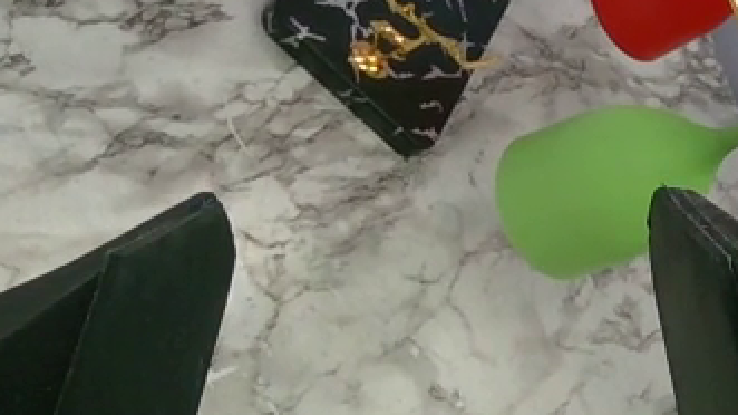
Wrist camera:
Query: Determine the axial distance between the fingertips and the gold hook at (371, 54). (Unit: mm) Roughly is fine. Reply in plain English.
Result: 304 millimeters from the fingertips.
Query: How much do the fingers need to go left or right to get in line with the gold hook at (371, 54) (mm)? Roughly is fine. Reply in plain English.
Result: 61 millimeters to the left, roughly.
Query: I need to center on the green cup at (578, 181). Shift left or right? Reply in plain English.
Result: Right, judging by the image.
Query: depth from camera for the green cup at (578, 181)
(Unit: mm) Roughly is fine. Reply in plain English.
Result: 424 millimeters from the camera.
